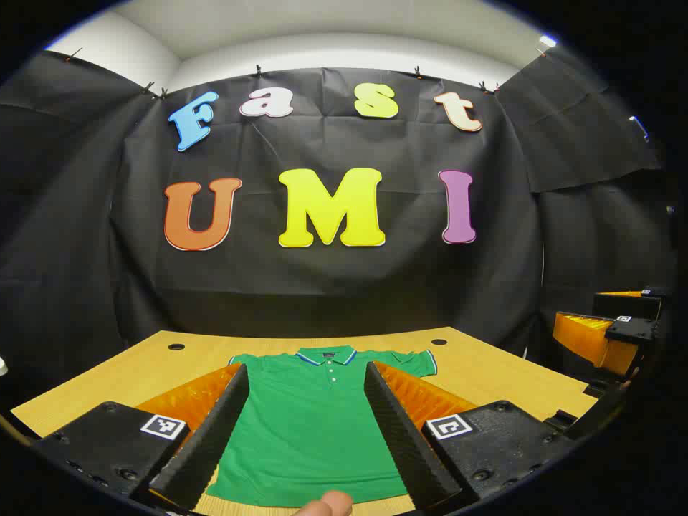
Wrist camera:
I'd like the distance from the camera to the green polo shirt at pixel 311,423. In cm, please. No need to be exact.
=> It's roughly 29 centimeters from the lens.
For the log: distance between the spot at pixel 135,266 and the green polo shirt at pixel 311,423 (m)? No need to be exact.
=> Around 0.78 meters.
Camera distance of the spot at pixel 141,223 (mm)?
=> 555 millimeters.
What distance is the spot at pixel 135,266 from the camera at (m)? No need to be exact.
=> That's 0.55 meters.
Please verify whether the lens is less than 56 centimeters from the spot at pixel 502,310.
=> no
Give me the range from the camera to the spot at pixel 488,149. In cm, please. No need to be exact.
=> That's 77 centimeters.
